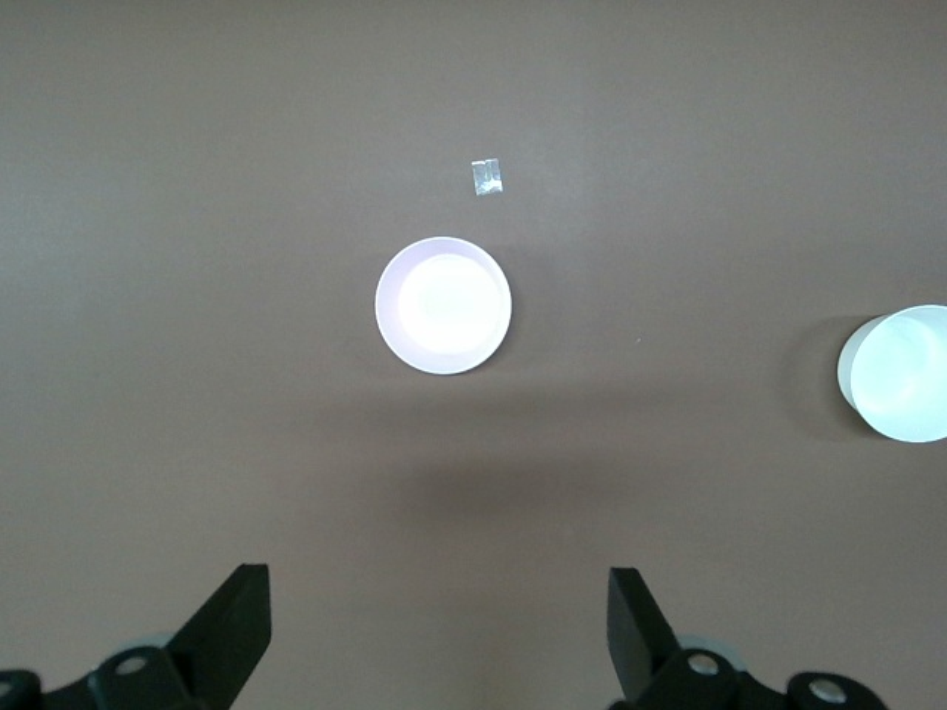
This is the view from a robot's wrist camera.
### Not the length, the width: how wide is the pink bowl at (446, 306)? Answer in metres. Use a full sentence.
The width of the pink bowl at (446, 306) is 0.124 m.

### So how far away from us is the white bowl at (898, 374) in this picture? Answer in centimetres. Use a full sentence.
Measured from the camera, the white bowl at (898, 374) is 52.6 cm away.

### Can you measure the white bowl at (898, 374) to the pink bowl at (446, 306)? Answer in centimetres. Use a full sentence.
In the real scene, the white bowl at (898, 374) and the pink bowl at (446, 306) are separated by 42.4 cm, point to point.

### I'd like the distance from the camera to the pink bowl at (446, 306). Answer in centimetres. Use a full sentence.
The distance between the lens and the pink bowl at (446, 306) is 53.9 cm.

